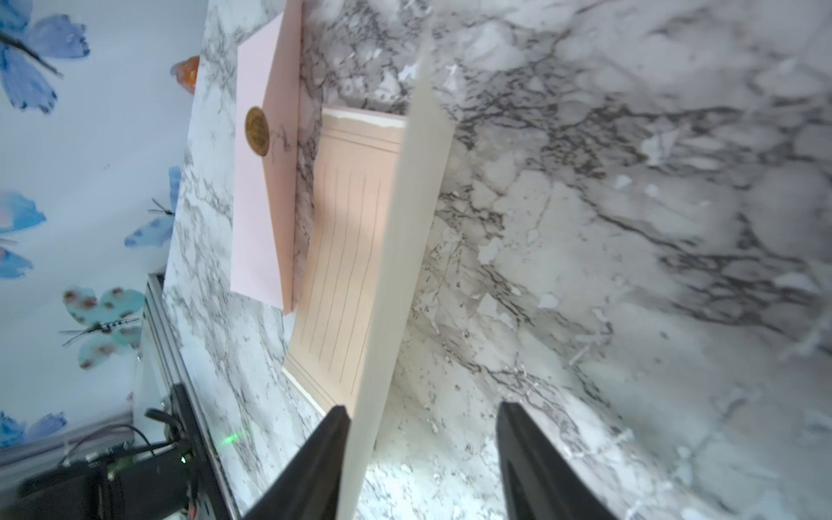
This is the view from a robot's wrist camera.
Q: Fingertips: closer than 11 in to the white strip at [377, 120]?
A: Yes
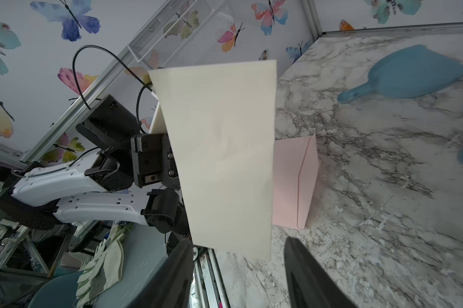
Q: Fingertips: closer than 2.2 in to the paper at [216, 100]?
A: No
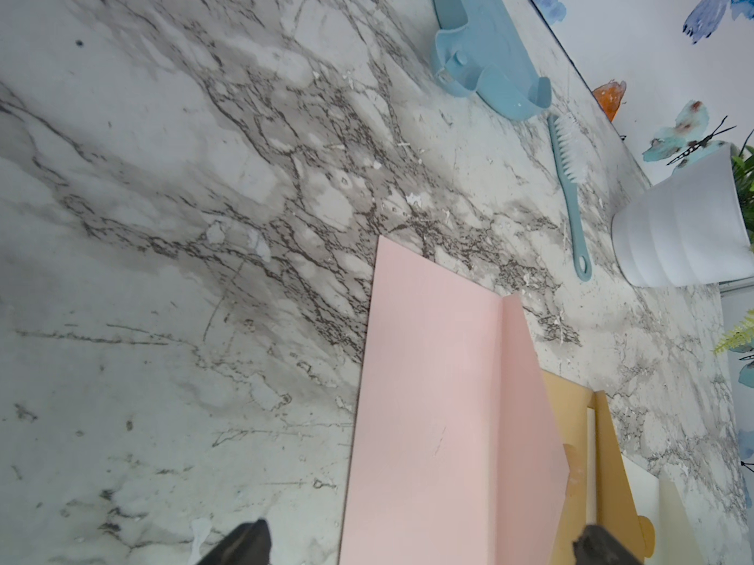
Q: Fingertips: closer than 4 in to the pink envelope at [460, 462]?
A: No
